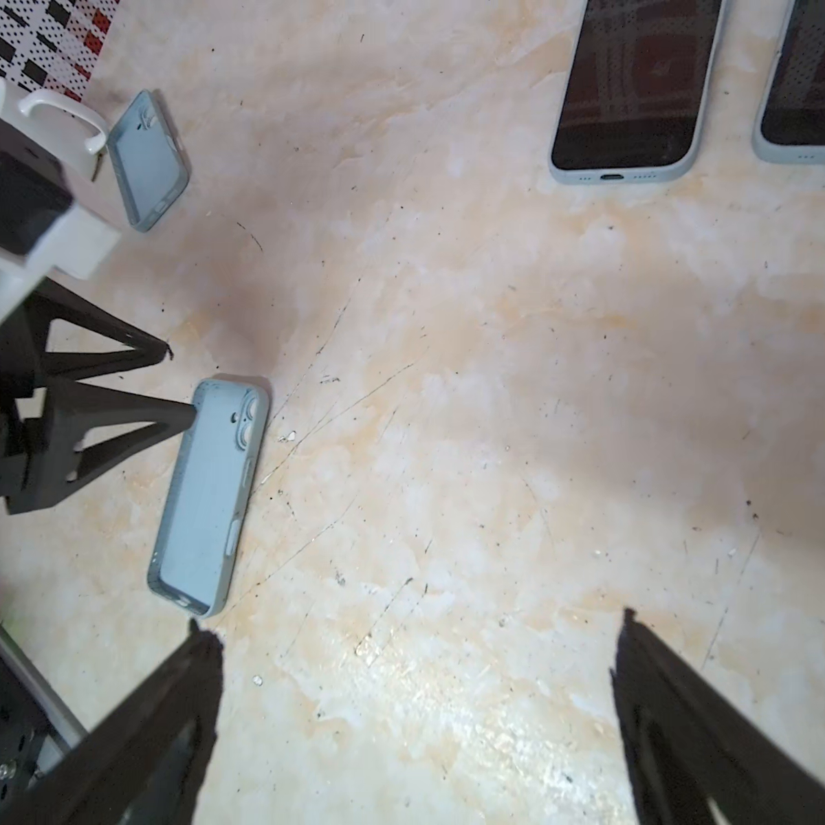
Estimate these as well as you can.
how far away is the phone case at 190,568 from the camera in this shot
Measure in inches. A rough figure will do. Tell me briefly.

Roughly 13 inches from the viewpoint.

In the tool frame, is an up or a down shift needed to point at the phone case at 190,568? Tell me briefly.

It's down in the gripper's frame.

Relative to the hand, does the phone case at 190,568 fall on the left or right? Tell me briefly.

I'd say left.

